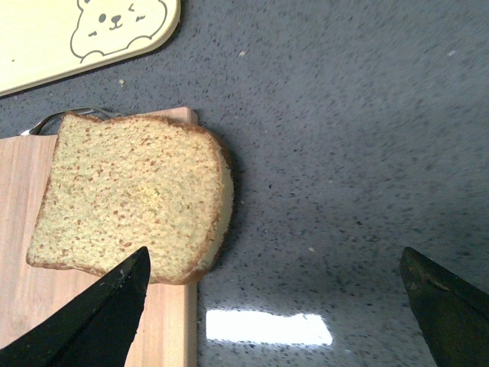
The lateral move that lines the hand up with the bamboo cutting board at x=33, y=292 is 17.0cm left.
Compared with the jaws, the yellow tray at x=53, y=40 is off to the left.
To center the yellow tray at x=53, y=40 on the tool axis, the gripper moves 20.2cm left and 4.6cm up.
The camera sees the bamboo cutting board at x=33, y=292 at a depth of 23.0cm.
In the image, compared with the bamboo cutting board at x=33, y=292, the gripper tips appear higher.
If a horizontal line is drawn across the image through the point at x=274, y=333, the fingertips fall above it.
